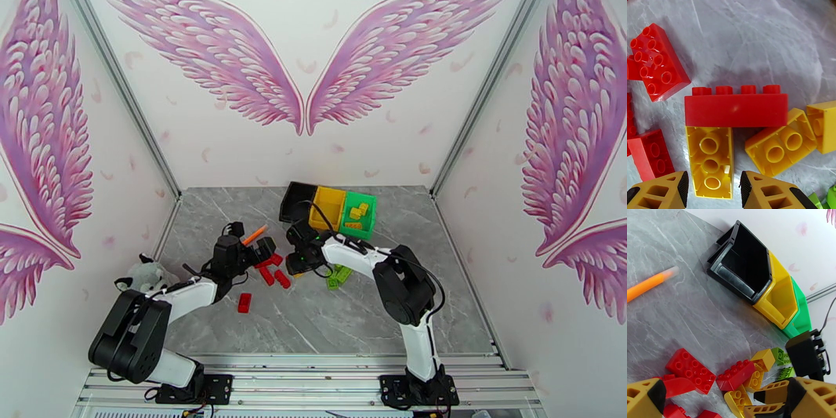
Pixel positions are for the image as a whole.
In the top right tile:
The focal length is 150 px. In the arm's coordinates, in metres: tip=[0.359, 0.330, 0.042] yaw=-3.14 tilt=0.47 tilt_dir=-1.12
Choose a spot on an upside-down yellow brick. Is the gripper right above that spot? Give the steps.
Upside-down yellow brick: pixel (711, 162)
Going straight down, the gripper lands at: (719, 170)
Gap right in the image ~ -0.007 m
Gap up in the image ~ 0.005 m
Image right, in the arm's axes = (cos(yaw), sin(yaw)) = (cos(-3.14), sin(-3.14)) = (-1.000, -0.002)
Image up, in the arm's axes = (-sin(yaw), cos(yaw)) = (0.002, -1.000)
Move = gap right * image right + gap up * image up = -0.007 * (-1.000, -0.002) + 0.005 * (0.002, -1.000) = (0.007, -0.005) m
New position = tip + move = (0.359, 0.330) + (0.007, -0.005) = (0.366, 0.325) m
Length of the move = sqrt(0.007**2 + (-0.005)**2) = 0.009 m
Lined up (within 0.02 m)? 0.009 < 0.02, so yes
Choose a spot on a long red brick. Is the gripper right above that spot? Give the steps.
Long red brick: pixel (736, 110)
Going straight down, the gripper lands at: (719, 170)
Gap right in the image ~ 0.011 m
Gap up in the image ~ 0.046 m
Image right, in the arm's axes = (cos(yaw), sin(yaw)) = (cos(-3.14), sin(-3.14)) = (-1.000, -0.002)
Image up, in the arm's axes = (-sin(yaw), cos(yaw)) = (0.002, -1.000)
Move = gap right * image right + gap up * image up = 0.011 * (-1.000, -0.002) + 0.046 * (0.002, -1.000) = (-0.011, -0.046) m
New position = tip + move = (0.359, 0.330) + (-0.011, -0.046) = (0.348, 0.284) m
Length of the move = sqrt((-0.011)**2 + (-0.046)**2) = 0.047 m
Lined up (within 0.02 m)? 0.047 >= 0.02, so no
